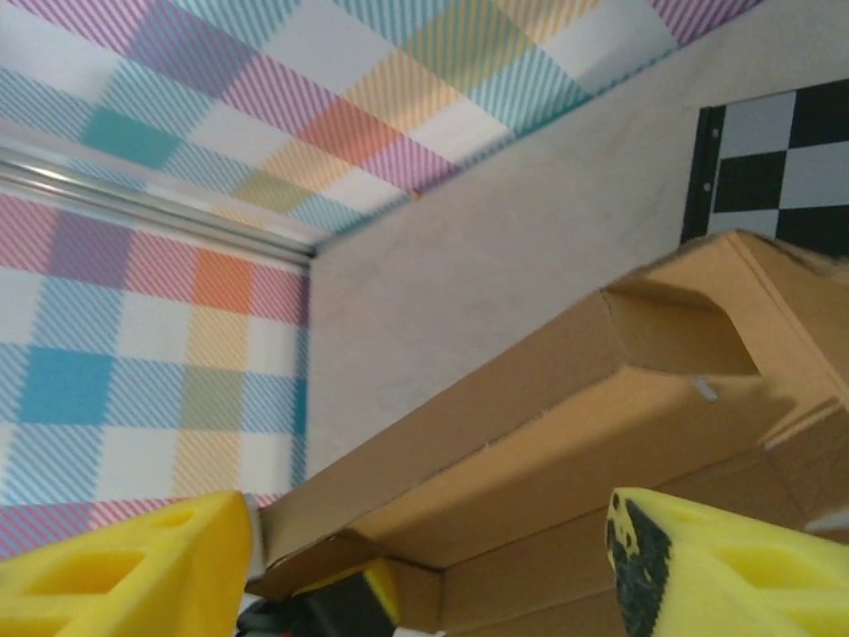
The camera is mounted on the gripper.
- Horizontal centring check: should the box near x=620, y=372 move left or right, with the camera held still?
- left
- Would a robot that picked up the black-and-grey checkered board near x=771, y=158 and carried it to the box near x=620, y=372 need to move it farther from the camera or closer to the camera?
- closer
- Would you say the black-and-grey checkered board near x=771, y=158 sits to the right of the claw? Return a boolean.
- true
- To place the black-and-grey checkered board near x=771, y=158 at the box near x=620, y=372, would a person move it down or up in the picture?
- down
